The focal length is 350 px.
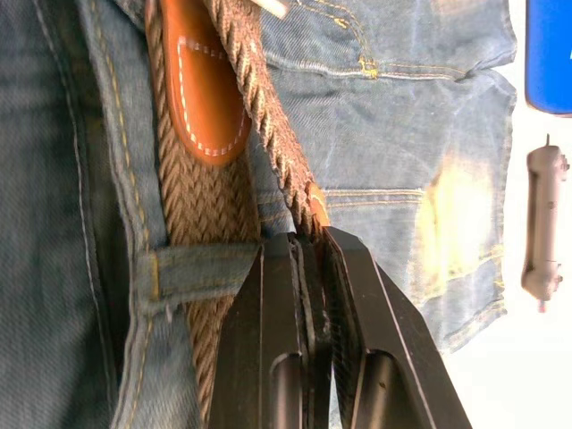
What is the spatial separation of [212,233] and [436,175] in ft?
0.797

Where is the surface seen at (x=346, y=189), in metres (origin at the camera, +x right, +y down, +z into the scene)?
(0.036, -0.014, 0.216)

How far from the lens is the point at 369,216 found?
0.763 feet

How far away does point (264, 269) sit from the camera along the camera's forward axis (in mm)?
73

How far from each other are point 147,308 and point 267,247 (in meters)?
0.048

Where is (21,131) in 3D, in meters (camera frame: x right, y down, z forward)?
(-0.079, -0.024, 0.104)

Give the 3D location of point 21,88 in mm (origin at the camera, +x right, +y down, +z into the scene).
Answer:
(-79, -37, 103)

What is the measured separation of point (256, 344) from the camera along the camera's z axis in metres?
0.058

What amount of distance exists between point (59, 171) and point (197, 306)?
6.1 centimetres

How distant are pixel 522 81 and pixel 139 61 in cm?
51.5

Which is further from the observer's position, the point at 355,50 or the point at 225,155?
the point at 355,50

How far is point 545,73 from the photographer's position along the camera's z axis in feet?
1.454

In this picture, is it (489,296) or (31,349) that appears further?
(489,296)

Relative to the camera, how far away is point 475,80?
0.334 m

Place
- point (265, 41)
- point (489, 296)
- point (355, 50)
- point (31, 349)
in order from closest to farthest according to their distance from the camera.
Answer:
point (31, 349), point (265, 41), point (355, 50), point (489, 296)

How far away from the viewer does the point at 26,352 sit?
0.104 m

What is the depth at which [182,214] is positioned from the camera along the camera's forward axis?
0.109m

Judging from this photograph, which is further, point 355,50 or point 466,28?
point 466,28

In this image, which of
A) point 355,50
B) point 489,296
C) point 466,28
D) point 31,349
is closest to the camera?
point 31,349

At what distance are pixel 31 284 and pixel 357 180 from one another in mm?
175

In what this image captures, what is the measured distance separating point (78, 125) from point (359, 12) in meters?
0.178

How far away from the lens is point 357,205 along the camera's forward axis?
0.224 m

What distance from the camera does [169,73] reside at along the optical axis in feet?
0.342
